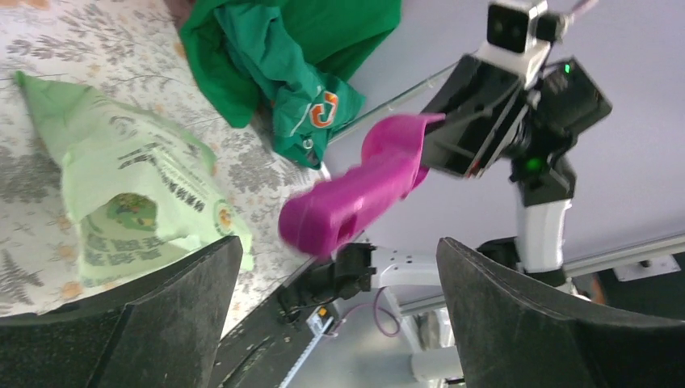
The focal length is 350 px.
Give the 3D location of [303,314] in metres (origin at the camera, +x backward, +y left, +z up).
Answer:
(-0.646, 0.076, -0.217)

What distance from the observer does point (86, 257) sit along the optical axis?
0.32 m

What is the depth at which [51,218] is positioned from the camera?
1.236 ft

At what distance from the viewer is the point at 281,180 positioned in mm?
751

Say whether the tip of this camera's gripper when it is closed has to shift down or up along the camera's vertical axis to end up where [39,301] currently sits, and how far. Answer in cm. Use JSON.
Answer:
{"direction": "down", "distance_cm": 8.5}

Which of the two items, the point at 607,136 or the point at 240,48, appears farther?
the point at 607,136

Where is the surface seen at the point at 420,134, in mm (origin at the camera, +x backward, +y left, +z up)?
(-220, -48, 40)

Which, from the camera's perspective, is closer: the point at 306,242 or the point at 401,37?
the point at 306,242

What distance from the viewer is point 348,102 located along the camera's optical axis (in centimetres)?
81.0

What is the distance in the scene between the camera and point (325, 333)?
0.68 meters

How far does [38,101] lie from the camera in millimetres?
390

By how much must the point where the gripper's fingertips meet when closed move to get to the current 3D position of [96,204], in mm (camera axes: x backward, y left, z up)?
(-120, 192, 13)

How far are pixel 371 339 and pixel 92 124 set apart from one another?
2.232 ft

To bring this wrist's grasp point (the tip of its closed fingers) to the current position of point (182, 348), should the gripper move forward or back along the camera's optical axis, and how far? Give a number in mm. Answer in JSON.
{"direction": "back", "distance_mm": 54}

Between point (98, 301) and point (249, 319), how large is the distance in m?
0.50

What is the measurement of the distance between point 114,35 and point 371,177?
579 millimetres

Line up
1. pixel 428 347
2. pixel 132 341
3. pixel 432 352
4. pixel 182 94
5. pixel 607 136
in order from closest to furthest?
pixel 132 341 → pixel 182 94 → pixel 607 136 → pixel 432 352 → pixel 428 347

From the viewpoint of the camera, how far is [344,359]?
2.281 feet

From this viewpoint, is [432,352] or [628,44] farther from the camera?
[432,352]

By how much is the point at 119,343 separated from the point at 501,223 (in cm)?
87.0

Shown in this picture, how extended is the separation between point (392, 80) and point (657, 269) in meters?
0.76

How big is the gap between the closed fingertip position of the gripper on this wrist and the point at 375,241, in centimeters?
84.2

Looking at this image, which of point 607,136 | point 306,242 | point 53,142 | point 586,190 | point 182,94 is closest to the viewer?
point 306,242

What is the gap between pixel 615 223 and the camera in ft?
2.38

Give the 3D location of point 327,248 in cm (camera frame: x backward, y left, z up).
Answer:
(-12.7, 0.6, -1.9)

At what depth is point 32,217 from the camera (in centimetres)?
36.4

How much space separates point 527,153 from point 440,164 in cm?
14.7
